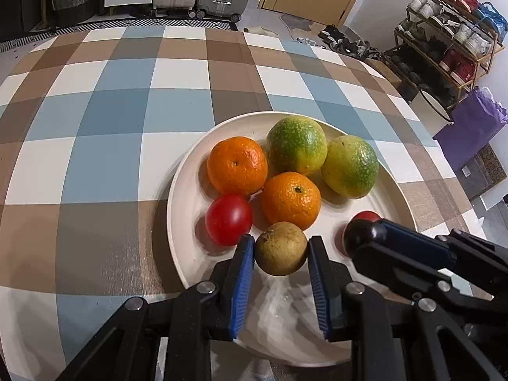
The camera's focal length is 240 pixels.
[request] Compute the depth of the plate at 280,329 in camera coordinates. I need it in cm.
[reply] Approximately 12.9 cm
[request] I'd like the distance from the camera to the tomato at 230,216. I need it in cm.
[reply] Approximately 13.7 cm
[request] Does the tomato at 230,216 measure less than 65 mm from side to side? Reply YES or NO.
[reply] YES
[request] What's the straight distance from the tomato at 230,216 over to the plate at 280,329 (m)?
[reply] Approximately 0.078 m
